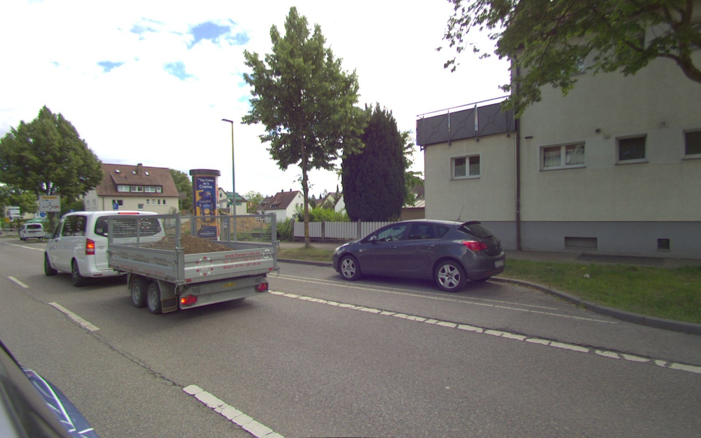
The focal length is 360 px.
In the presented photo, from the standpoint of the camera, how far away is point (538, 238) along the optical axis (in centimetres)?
1220

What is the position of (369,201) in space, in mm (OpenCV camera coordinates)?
(1120, -722, 16918)

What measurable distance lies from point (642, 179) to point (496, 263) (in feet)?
21.6

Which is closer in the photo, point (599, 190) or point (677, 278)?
point (677, 278)

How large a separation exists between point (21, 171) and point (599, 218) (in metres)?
43.7

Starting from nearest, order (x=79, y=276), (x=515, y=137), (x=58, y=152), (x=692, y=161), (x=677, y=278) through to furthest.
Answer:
(x=677, y=278)
(x=79, y=276)
(x=692, y=161)
(x=515, y=137)
(x=58, y=152)

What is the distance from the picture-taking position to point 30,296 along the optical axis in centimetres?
773

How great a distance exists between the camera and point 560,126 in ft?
38.3

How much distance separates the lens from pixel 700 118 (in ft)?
31.4

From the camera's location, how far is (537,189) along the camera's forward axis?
1211cm

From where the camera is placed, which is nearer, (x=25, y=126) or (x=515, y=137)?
(x=515, y=137)

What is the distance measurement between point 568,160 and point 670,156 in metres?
2.50

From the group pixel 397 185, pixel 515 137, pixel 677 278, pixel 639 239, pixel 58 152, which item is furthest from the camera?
pixel 58 152

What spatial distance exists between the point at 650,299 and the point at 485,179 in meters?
7.74

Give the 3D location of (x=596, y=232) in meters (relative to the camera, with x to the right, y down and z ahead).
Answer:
(7.70, 0.44, 11.16)

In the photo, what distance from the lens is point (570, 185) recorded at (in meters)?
11.5

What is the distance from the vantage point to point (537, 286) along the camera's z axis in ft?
24.7

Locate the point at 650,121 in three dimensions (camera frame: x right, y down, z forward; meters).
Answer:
(8.56, -2.63, 10.22)

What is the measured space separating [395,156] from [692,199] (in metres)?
10.3

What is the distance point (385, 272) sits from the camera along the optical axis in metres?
8.40

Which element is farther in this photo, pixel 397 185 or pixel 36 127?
pixel 36 127

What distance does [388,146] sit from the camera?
16660mm

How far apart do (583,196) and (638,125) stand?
2.36 meters
